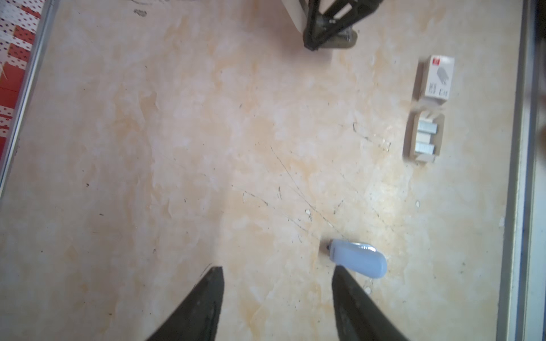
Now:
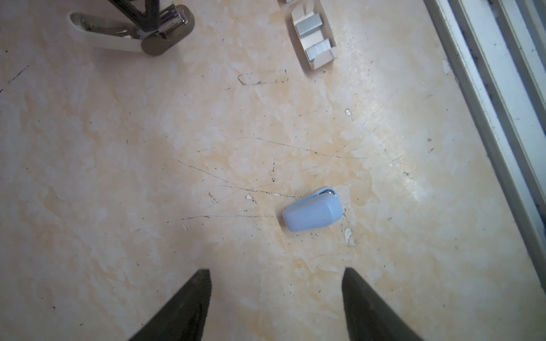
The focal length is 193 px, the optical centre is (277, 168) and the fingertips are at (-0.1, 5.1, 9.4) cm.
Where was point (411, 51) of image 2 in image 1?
[484, 195]
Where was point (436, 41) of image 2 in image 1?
[504, 200]
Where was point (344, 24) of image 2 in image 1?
[449, 144]
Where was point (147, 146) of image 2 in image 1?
[254, 120]
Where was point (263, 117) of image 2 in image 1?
[354, 163]
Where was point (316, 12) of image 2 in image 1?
[434, 122]
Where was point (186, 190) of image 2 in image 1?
[262, 173]
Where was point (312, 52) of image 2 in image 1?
[417, 146]
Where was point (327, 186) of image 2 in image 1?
[372, 245]
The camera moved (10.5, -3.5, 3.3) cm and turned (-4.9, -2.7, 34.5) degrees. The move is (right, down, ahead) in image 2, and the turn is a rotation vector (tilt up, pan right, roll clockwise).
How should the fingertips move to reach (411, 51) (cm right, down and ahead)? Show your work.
Same point in image 1: (484, 195)
Lens distortion: small
With the camera's turn undone = (484, 195) rotated by (4.9, 2.7, -34.5) degrees = (481, 47)
Disparity in x = 481 − 411 = 70 px
Pixels from centre = 481 − 277 = 204 px
Depth = (focal length × move right − pixels from centre × move ahead) / disparity = (193 × 10.5 − 204 × 3.3) / 70 = (2026.5 − 673.2) / 70 = 1353.3 / 70 = 19.3 cm
Right of the camera ≈ 13.5 cm
Down from the camera ≈ -10.9 cm
From the fingertips = (right, down, depth) − fingertips = (13.5, -10.9, 19.3) − (-0.1, 5.1, 9.4) = (13.6, -16.0, 9.9) cm
Between the fingers? no
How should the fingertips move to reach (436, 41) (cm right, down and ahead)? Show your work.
Same point in image 1: (504, 200)
Lens distortion: small
With the camera's turn undone = (504, 200) rotated by (4.9, 2.7, -34.5) degrees = (503, 38)
Disparity in x = 503 − 436 = 67 px
Pixels from centre = 503 − 277 = 226 px
Depth = (focal length × move right − pixels from centre × move ahead) / disparity = (193 × 10.5 − 226 × 3.3) / 67 = (2026.5 − 745.8) / 67 = 1280.7 / 67 = 19.1 cm
Right of the camera ≈ 15.9 cm
Down from the camera ≈ -11.8 cm
From the fingertips = (right, down, depth) − fingertips = (15.9, -11.8, 19.1) − (-0.1, 5.1, 9.4) = (16.0, -16.9, 9.7) cm
Between the fingers? no
